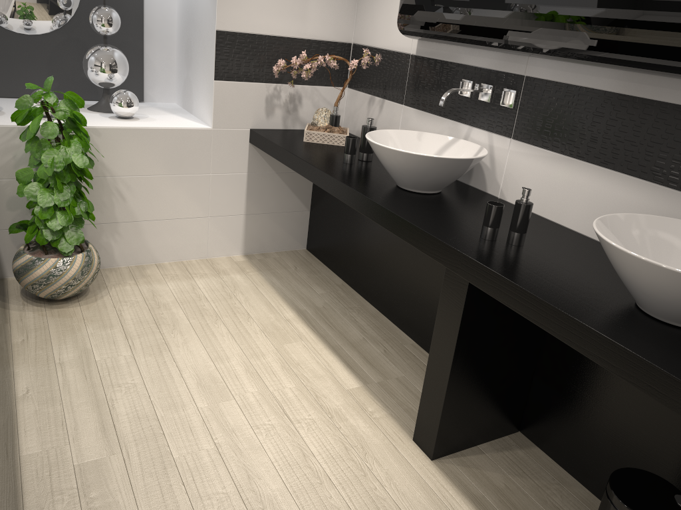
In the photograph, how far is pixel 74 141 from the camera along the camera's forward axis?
2.90 metres

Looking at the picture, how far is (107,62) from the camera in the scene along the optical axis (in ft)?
11.4

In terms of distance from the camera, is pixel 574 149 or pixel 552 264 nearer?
pixel 552 264

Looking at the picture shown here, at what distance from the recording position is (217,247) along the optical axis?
3.81 metres

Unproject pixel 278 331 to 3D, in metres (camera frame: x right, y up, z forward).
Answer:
(-0.32, -0.49, 3.05)

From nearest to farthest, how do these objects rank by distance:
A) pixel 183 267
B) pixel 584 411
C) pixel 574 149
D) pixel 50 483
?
pixel 50 483
pixel 584 411
pixel 574 149
pixel 183 267

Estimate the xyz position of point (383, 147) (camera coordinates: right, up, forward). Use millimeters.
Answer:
(183, 378, 2512)

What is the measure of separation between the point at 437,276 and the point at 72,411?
5.60ft

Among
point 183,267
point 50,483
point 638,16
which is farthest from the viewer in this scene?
point 183,267

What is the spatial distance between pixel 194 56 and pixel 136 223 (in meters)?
1.11

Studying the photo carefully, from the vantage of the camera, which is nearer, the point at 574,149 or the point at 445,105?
the point at 574,149

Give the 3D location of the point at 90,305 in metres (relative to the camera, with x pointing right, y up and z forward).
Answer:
(-1.30, -0.36, 3.08)

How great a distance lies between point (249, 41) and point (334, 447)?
2.33 meters

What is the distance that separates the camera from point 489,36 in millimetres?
2468

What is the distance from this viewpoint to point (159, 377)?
2.56 meters

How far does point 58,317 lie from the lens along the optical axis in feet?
9.62

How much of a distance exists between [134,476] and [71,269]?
1.31 metres

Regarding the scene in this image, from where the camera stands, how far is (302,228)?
13.4 ft

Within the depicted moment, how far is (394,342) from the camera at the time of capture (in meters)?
3.07

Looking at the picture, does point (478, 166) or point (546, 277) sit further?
point (478, 166)

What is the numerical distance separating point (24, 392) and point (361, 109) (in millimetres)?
2420

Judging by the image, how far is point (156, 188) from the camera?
3.48 metres

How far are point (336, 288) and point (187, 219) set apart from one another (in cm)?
101
